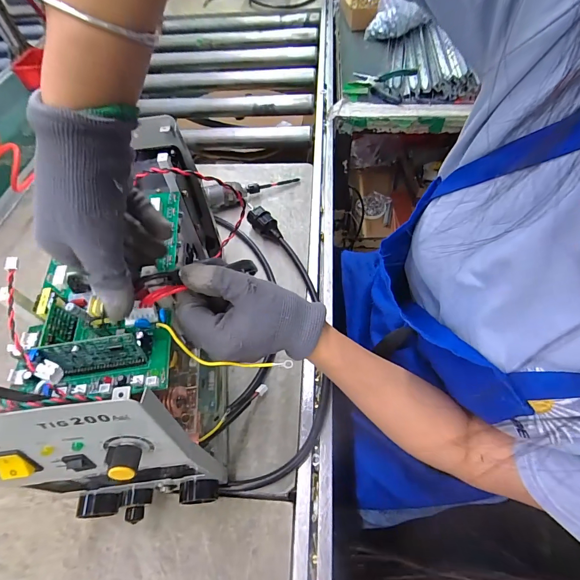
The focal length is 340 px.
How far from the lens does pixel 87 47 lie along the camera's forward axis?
17.8cm

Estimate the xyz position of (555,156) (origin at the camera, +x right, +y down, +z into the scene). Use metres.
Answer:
(0.148, -0.075, 0.192)

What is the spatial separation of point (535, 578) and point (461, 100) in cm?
93.2

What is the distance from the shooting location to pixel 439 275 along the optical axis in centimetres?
29.2

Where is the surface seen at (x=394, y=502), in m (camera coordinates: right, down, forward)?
(0.147, 0.297, 0.482)

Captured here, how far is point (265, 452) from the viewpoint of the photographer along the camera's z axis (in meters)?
0.408

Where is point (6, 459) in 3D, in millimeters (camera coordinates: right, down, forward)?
(-193, 115, 235)

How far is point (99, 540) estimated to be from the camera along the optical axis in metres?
0.370

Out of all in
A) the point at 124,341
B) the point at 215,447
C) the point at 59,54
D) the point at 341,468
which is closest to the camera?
the point at 59,54

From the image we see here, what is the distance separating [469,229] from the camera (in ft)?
0.844

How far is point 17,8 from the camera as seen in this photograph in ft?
4.504

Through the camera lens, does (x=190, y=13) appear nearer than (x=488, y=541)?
No

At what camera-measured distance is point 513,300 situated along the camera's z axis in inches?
8.90

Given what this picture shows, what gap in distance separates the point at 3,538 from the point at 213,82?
3.628ft

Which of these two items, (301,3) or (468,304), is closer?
(468,304)

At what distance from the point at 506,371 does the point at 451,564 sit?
1.937 ft

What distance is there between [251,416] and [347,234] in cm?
75.8

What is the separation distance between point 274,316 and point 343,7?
1.228 m

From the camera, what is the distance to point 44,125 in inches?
7.21

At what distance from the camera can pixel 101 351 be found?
0.263 metres

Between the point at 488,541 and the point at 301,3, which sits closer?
the point at 488,541

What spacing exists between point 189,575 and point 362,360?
0.281m

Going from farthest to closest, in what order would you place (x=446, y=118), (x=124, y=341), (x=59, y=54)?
(x=446, y=118)
(x=124, y=341)
(x=59, y=54)
